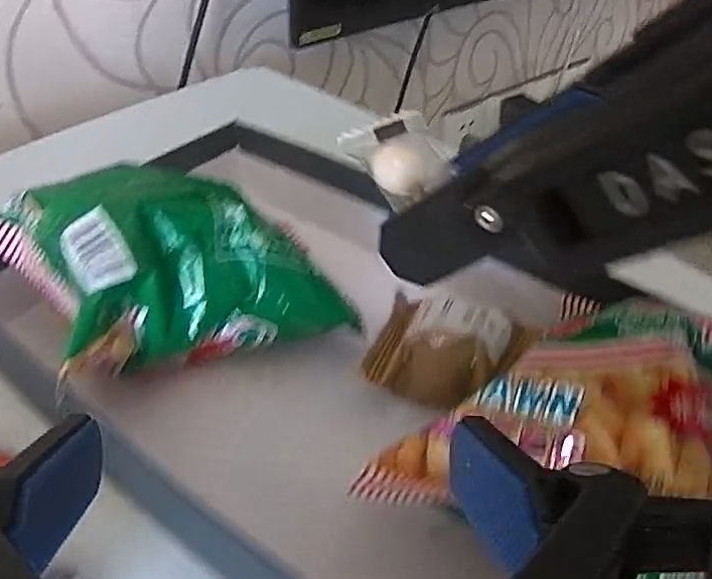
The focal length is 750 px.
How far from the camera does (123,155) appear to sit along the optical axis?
43.7 centimetres

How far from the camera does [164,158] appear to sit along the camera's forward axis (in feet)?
1.15

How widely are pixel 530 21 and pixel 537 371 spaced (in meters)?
0.86

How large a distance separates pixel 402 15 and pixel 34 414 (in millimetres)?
529

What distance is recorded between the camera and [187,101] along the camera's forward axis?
50.1 cm

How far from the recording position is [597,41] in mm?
1089

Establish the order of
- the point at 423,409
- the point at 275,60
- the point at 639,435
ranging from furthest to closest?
1. the point at 275,60
2. the point at 423,409
3. the point at 639,435

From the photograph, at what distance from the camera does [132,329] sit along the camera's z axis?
24.3cm

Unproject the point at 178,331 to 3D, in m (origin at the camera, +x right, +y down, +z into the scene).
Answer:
(-0.061, 0.015, 0.254)

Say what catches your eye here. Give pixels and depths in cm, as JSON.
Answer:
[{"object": "brown packet", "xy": [441, 353], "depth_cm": 25.9}]

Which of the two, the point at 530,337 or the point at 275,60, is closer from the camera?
the point at 530,337

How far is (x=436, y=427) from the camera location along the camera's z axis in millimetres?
211

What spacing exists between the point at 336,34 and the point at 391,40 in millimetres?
179

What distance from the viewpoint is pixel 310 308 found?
271 mm

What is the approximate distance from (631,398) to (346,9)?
0.52 m

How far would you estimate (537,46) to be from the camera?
0.98m

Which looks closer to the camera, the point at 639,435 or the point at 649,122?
the point at 649,122

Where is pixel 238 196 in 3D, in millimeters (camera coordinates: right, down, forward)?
(-42, -33, 269)
